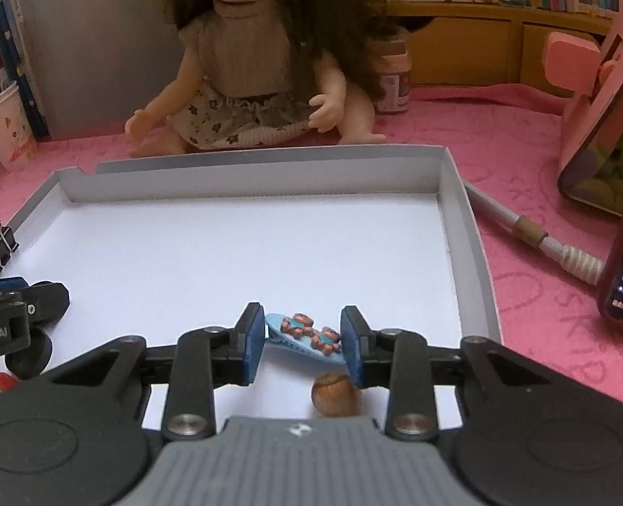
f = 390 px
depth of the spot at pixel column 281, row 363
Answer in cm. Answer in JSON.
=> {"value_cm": 16.7}
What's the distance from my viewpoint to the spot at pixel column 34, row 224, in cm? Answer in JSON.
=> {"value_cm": 24.2}
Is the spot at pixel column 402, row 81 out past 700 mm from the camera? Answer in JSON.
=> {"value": false}
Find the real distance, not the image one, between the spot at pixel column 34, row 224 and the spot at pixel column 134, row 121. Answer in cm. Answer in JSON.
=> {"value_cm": 11.6}
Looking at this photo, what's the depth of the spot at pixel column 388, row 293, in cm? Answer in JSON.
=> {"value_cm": 18.7}
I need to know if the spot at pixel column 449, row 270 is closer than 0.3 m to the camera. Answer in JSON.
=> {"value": true}
